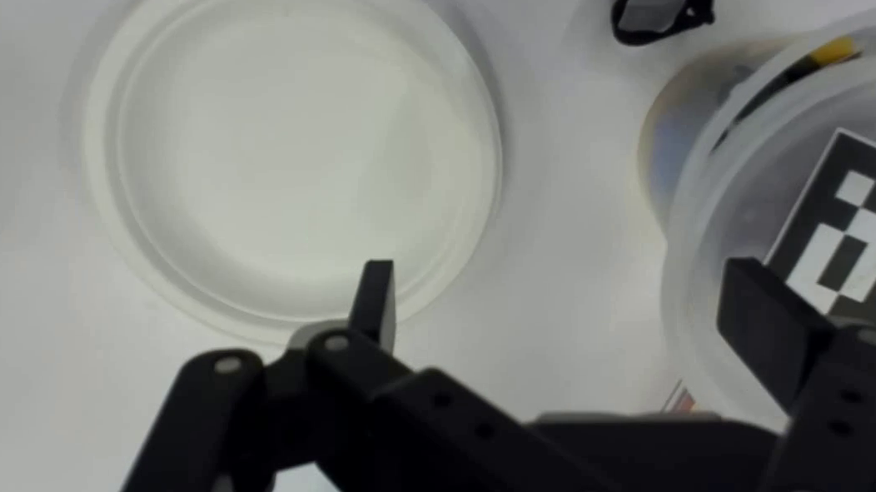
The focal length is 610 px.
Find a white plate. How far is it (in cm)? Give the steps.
Position in the image: (291, 136)
Opposite edges: (88, 179), (490, 103)
Size in pixels = sqrt((490 - 88)**2 + (179 - 103)**2) = 409 px
True size ~ 14.6 cm
Depth = focal length * true size / size in pixels = 610 * 14.6 / 409 = 21.8 cm
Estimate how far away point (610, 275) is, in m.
0.258
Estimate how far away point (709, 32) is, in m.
0.222
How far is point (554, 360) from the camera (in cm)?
27.2
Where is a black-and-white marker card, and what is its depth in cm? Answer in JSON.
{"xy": [872, 253], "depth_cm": 17.0}
